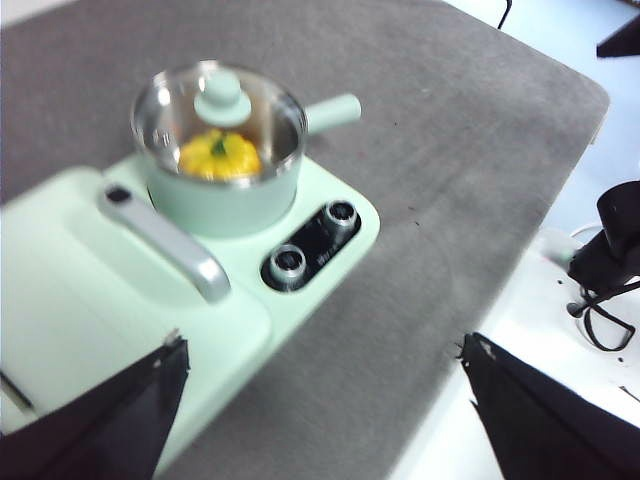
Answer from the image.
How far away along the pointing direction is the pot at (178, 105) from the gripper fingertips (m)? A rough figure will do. 0.34 m.
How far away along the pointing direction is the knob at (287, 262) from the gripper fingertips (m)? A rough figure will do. 0.29 m.
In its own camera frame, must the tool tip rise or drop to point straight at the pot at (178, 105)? Up.
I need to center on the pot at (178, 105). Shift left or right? Left.
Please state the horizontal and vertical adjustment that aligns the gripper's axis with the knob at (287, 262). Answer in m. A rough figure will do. Left: 0.04 m and down: 0.10 m.
